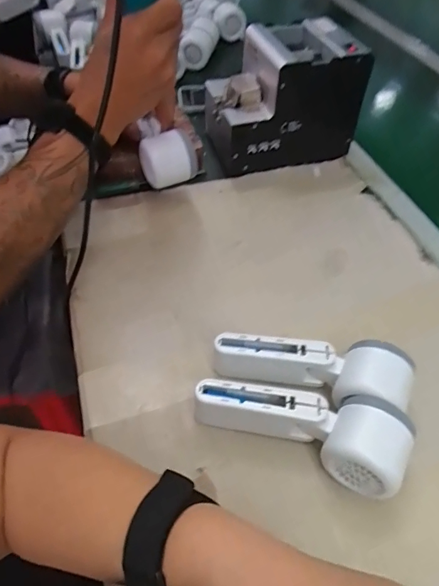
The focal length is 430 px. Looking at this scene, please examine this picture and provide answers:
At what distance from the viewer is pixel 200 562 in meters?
0.196

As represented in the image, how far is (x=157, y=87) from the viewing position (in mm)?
435

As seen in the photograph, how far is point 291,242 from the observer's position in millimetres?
506

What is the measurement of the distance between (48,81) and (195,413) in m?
0.492

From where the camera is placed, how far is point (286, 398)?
0.336m

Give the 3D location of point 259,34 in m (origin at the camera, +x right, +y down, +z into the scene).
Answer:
(0.049, -0.318, 0.524)

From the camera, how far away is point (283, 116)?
530mm

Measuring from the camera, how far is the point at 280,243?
1.654 ft

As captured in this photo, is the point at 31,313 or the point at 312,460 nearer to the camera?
the point at 312,460

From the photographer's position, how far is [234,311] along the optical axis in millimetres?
439

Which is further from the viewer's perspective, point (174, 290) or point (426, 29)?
point (426, 29)

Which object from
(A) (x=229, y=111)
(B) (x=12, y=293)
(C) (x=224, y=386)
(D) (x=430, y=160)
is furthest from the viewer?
(D) (x=430, y=160)

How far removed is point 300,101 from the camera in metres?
0.521

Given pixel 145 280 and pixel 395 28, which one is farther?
pixel 395 28

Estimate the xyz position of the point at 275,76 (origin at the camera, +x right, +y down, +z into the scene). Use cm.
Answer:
(6.7, -26.1, 51.3)

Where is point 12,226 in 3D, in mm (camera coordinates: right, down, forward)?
(-186, -59, 382)

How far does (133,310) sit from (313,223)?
0.812 feet

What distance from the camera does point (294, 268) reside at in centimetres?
48.0

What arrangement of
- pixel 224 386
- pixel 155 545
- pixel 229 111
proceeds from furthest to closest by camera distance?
pixel 229 111 > pixel 224 386 > pixel 155 545

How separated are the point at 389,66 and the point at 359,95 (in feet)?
4.440

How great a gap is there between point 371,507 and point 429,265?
279mm

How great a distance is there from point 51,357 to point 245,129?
1.355 ft

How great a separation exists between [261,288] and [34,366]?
1.189ft
